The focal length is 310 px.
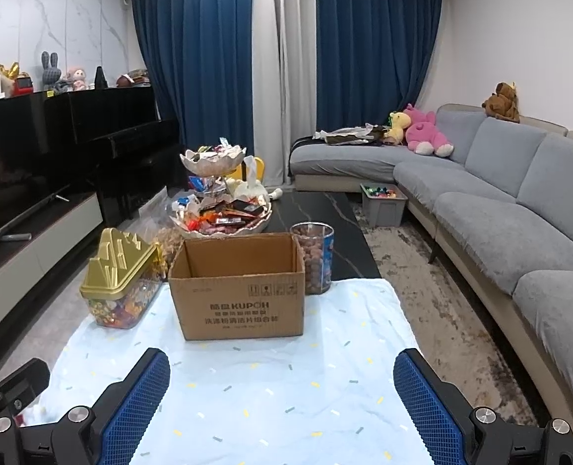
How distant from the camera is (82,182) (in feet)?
5.68

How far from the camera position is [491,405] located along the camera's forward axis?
0.72 meters

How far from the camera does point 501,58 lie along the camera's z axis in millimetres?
1647

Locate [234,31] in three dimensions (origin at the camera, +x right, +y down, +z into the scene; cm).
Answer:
(-46.4, -187.4, 236.2)

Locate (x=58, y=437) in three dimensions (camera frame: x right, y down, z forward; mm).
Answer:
(-67, 57, 55)

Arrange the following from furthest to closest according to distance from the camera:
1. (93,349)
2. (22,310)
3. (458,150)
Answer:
(458,150) → (22,310) → (93,349)

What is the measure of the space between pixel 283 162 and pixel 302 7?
156.2 centimetres

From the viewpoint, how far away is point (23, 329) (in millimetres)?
1045

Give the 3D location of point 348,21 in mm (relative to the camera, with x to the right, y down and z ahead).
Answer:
(568, -1977, 2314)

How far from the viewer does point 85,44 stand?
180.5 centimetres

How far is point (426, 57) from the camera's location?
7.918 ft

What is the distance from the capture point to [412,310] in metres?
1.21

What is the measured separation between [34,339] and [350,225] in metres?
1.50

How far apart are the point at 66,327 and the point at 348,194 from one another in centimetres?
198.6

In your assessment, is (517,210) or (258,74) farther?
(258,74)

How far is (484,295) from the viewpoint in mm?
988

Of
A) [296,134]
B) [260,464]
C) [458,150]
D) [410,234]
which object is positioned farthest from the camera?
[296,134]

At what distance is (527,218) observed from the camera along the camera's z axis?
3.587 feet

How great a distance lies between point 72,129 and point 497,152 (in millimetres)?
2752

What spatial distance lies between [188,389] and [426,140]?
2.42m

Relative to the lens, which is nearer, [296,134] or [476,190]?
[476,190]

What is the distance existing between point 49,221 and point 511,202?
2.53 m
